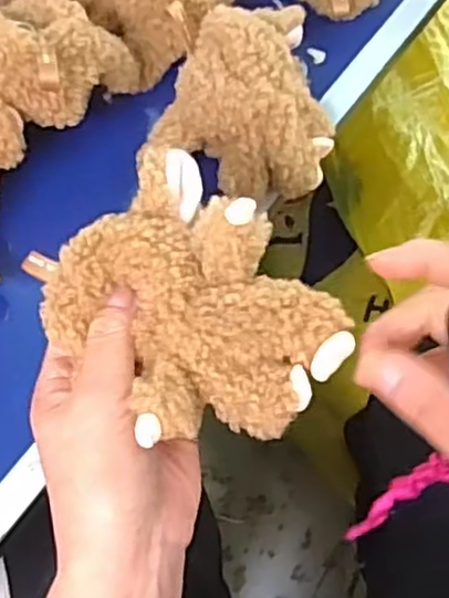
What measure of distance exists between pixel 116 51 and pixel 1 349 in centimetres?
18.3

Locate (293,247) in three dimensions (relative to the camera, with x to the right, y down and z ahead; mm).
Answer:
(84, -62, 894)

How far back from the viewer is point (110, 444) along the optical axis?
11.90 inches

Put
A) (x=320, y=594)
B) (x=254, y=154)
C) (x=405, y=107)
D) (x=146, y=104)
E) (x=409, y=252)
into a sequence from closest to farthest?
1. (x=409, y=252)
2. (x=254, y=154)
3. (x=146, y=104)
4. (x=405, y=107)
5. (x=320, y=594)

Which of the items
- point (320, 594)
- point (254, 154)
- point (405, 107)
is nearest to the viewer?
point (254, 154)

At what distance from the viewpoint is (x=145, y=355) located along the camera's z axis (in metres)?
0.326

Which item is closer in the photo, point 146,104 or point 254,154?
point 254,154

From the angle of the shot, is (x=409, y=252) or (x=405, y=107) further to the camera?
(x=405, y=107)

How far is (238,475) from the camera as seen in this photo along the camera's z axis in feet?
3.020

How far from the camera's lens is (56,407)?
32.2cm

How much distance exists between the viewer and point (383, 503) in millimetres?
428

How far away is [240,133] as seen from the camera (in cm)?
42.5

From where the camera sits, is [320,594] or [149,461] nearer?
[149,461]

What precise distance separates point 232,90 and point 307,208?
51.4 cm

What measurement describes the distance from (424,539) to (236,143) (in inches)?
11.08

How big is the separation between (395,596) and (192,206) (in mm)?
321

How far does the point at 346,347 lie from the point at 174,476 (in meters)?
0.097

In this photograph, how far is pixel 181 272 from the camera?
12.70 inches

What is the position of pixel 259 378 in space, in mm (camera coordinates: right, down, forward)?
(15, 34, 309)

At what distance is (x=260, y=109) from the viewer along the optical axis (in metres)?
0.417

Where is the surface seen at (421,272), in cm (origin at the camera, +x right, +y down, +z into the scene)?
(8.0, -1.0, 29.6)

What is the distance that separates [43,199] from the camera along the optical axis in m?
0.460

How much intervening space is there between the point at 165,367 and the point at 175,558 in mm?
83
